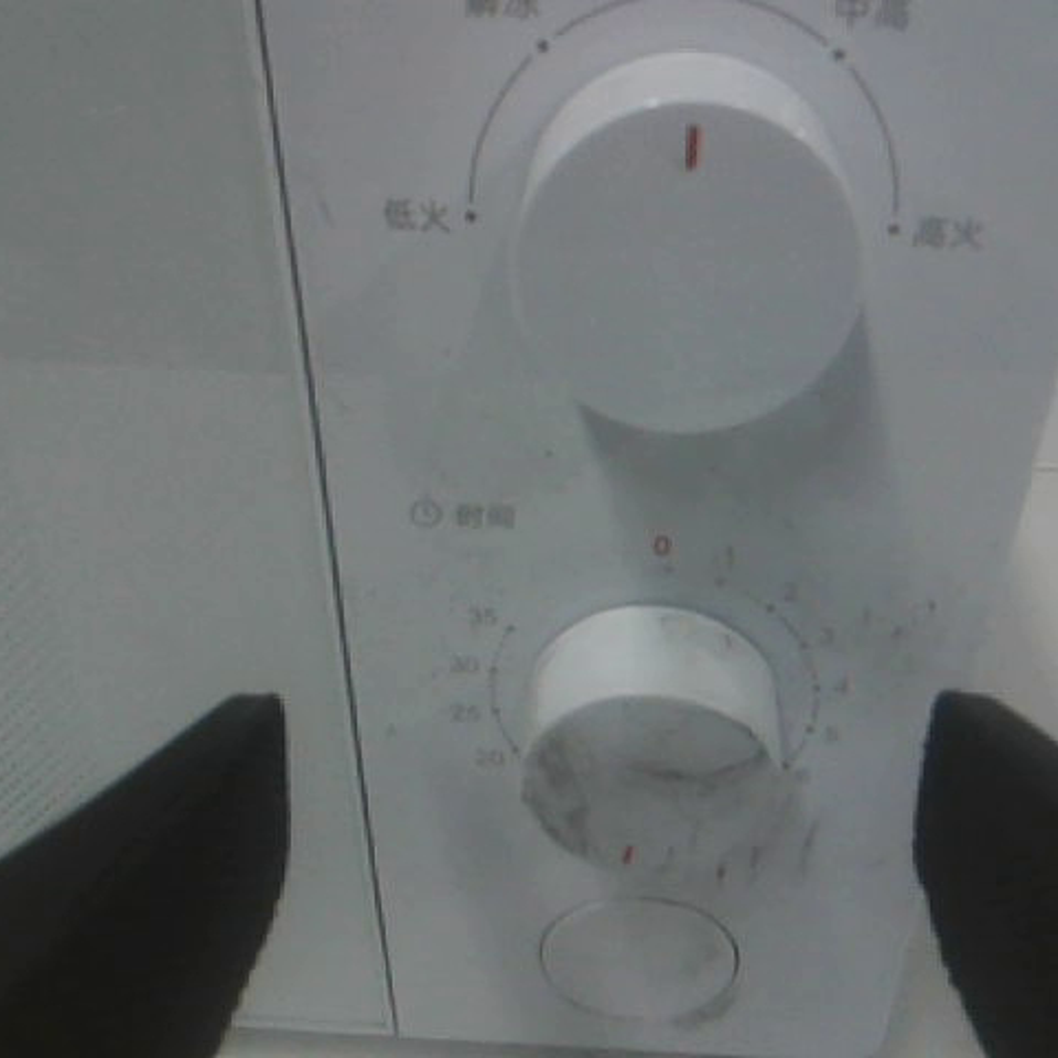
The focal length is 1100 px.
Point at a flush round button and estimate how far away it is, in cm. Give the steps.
Position in the image: (635, 959)
Endpoints: (543, 961), (737, 961)
Size in the image = 737 − 543 = 194 px
True size ≈ 3.5 cm
Depth = focal length × true size / size in the image = 1100 × 3.5 / 194 = 19.8 cm
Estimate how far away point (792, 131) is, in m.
0.10
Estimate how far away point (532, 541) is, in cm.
15.1
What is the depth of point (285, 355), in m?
0.14
